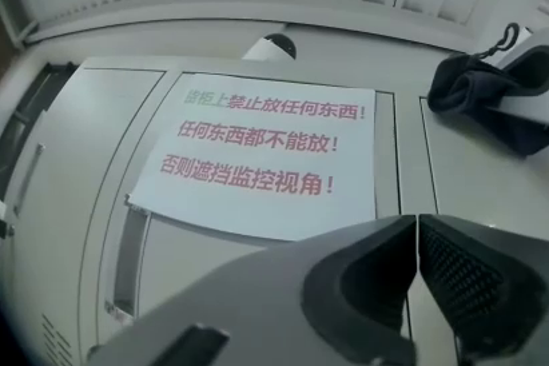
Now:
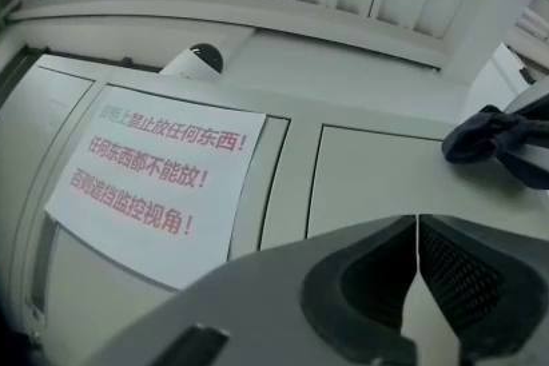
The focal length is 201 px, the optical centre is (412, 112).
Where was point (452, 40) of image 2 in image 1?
[475, 25]
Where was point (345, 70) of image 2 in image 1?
[377, 58]
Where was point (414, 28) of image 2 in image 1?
[439, 15]
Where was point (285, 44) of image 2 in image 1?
[317, 37]
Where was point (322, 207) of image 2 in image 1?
[439, 157]
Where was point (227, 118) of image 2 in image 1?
[339, 93]
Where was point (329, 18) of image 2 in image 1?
[357, 9]
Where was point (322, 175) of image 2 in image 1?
[432, 134]
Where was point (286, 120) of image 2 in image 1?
[391, 94]
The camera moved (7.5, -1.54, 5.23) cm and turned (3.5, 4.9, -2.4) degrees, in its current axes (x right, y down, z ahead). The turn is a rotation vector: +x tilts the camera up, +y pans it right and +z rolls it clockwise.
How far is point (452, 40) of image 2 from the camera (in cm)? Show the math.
Same point in image 1: (475, 25)
Lens distortion: too large to triangulate
Depth ≈ 115.4 cm
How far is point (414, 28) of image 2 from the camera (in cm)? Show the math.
Same point in image 1: (439, 15)
Lens distortion: too large to triangulate
Depth ≈ 122.4 cm
